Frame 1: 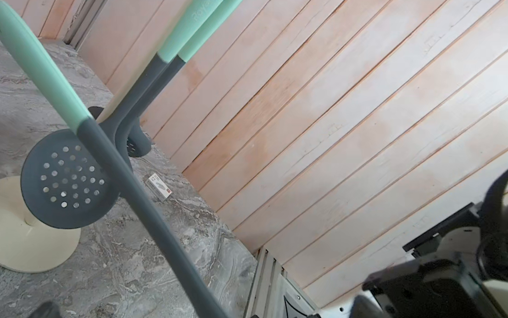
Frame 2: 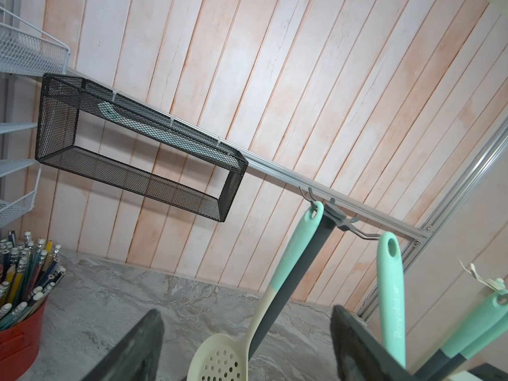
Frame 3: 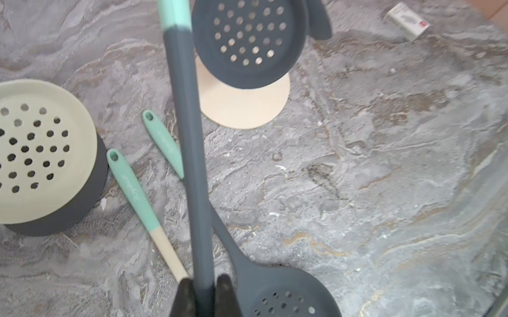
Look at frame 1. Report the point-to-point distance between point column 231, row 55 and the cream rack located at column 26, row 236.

About 21.4 inches.

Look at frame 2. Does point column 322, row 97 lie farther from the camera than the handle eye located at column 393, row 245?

Yep

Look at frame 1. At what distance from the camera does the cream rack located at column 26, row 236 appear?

It's roughly 14.4 inches from the lens.

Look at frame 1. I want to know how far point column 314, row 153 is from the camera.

The camera is 29.9 inches from point column 314, row 153.

